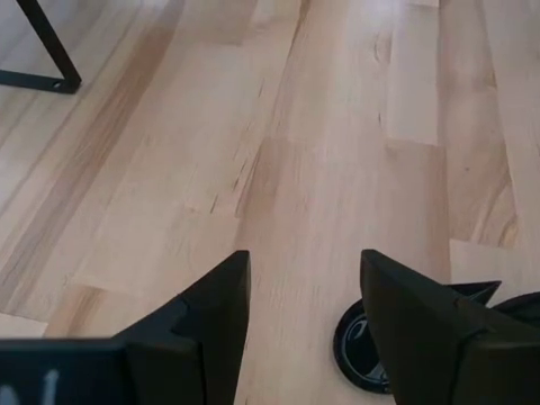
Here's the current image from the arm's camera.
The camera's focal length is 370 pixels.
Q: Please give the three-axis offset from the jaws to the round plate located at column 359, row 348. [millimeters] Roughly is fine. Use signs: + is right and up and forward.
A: 36, -86, 64
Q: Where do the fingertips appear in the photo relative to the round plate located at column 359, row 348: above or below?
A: above
